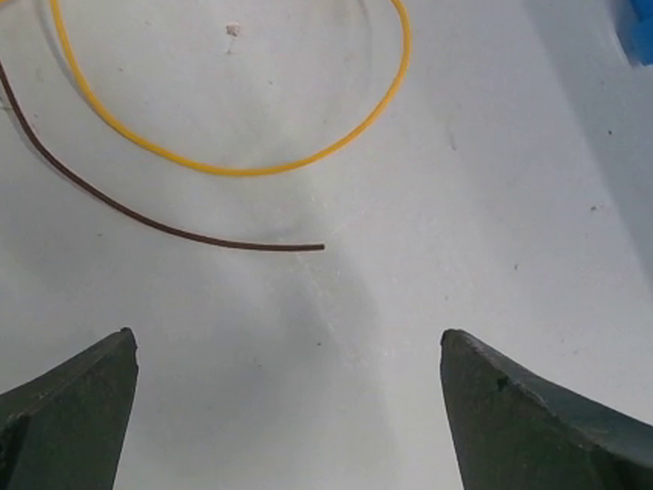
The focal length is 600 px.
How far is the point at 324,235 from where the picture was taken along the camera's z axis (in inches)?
7.54

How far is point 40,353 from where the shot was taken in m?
0.16

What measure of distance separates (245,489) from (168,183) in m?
0.10

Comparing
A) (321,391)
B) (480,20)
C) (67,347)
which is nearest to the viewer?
(67,347)

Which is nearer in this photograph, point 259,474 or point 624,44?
point 259,474

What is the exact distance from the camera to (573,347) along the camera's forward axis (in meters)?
0.22

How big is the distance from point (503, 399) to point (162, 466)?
0.361ft

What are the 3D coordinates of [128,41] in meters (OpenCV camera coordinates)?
(-0.058, -0.059, 0.174)

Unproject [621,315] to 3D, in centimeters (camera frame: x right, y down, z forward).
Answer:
(11.2, 2.7, 22.9)

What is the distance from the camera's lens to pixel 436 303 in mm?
204

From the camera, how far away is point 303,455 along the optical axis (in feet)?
0.61

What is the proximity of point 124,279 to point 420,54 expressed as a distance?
0.400 feet

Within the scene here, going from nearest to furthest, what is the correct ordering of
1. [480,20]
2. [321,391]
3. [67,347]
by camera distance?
[67,347]
[321,391]
[480,20]

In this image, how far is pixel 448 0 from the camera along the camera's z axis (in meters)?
0.21

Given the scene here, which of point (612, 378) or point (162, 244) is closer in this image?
point (162, 244)

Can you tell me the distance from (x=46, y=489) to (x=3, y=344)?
8.2 cm

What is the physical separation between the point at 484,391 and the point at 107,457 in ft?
0.26

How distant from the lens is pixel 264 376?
183 mm

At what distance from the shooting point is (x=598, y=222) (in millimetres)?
227

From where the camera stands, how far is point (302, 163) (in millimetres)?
188

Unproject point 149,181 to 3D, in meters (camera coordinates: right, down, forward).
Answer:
(-0.052, -0.019, 0.174)

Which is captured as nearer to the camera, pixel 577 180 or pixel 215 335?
pixel 215 335

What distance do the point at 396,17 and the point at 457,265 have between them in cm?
8.5
